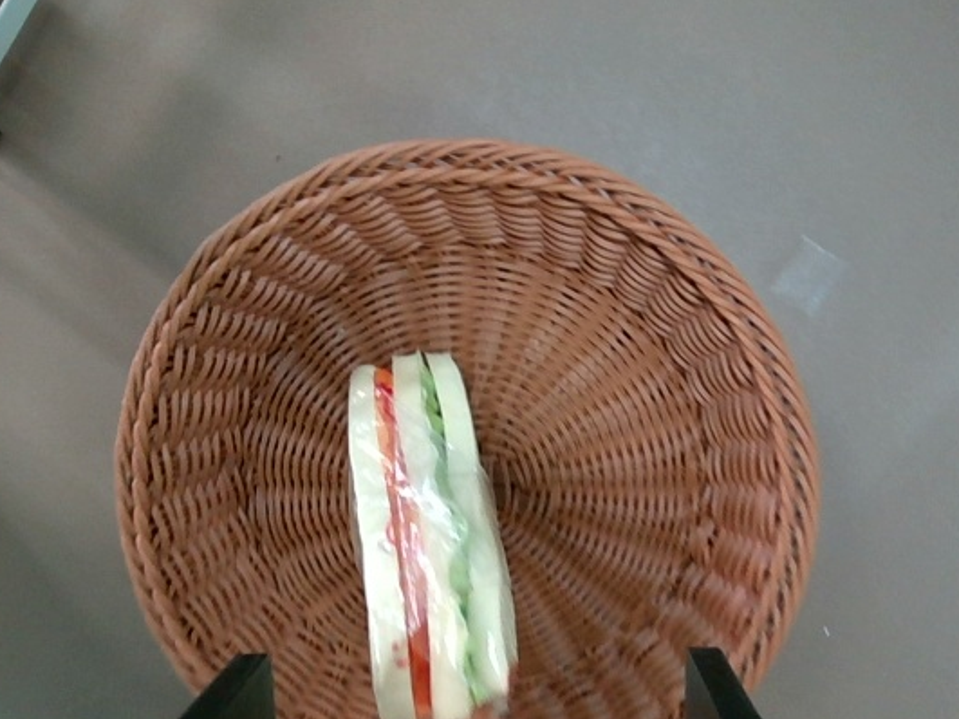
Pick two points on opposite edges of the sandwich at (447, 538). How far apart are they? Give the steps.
Actual size ≈ 5.1 cm
Edge pixels: (361, 548), (498, 533)
Apparent size = √((498 − 361)² + (548 − 533)²) = 138 px
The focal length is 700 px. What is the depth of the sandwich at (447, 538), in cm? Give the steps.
Distance from the camera = focal length × actual size ÷ apparent size = 700 × 5.1 ÷ 138 = 25.9 cm
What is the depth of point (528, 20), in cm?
31.6
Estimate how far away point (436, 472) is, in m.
0.273
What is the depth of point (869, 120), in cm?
31.8
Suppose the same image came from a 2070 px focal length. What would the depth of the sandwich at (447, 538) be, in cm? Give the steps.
Distance from the camera = focal length × actual size ÷ apparent size = 2070 × 5.1 ÷ 138 = 76.5 cm
